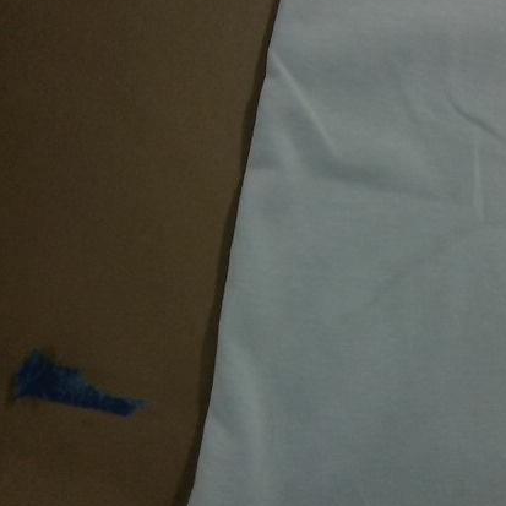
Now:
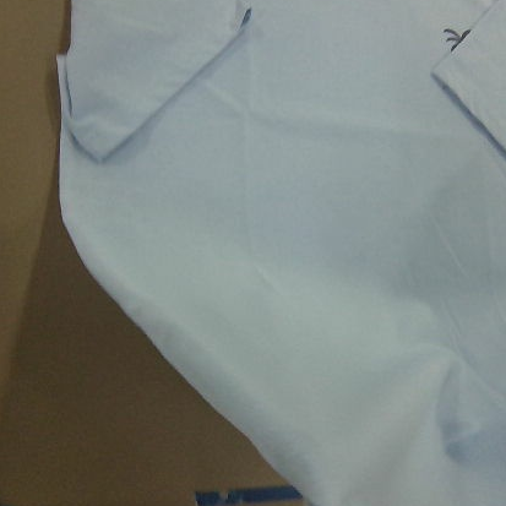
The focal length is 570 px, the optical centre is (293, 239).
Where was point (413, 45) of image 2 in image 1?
out of view
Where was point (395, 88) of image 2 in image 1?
out of view
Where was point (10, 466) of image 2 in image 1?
[89, 307]
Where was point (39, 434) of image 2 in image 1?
[162, 257]
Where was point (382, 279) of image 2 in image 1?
out of view
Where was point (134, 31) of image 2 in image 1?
out of view
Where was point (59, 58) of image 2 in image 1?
out of view
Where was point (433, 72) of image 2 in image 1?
out of view
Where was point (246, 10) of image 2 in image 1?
out of view
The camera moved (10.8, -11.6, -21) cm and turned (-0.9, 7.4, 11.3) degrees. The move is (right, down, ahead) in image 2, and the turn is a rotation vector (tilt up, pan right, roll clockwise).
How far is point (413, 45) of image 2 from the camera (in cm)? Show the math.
In image 1: out of view, so can't triangulate
Estimated depth ≈ 54.0 cm
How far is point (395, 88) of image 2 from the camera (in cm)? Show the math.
In image 1: out of view, so can't triangulate
Estimated depth ≈ 52.4 cm
